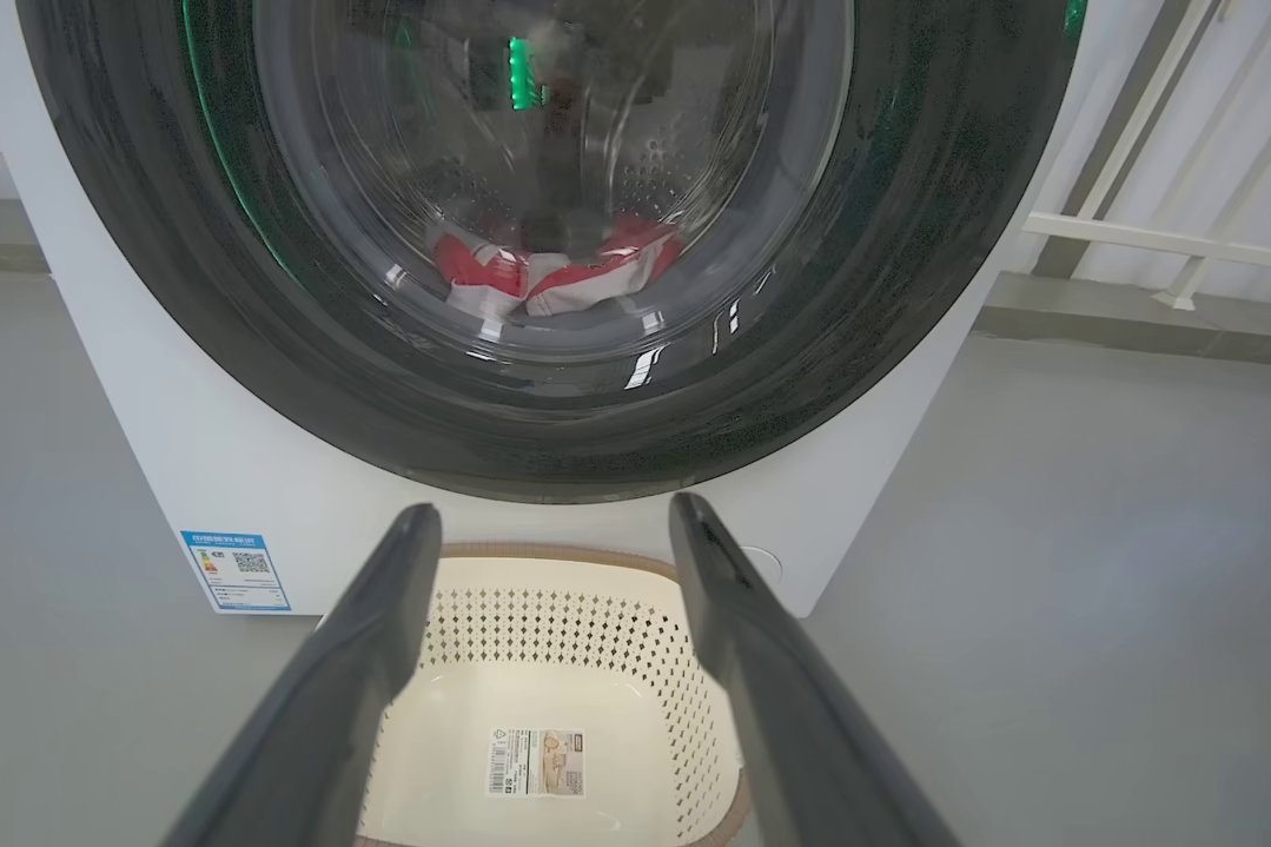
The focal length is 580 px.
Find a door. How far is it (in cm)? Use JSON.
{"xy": [172, 293], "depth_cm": 30.4}
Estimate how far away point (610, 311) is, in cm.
40.0
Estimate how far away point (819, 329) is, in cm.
32.3
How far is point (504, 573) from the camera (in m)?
0.466
